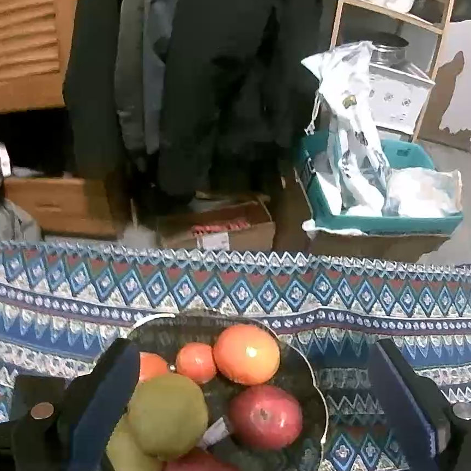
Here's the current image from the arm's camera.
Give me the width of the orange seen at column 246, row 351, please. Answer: 6.5cm.
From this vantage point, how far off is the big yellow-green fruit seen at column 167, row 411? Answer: 23.2cm.
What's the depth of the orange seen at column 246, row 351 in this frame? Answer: 31.2cm.
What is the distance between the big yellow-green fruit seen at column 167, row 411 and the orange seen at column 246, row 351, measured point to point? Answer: 10.4cm.
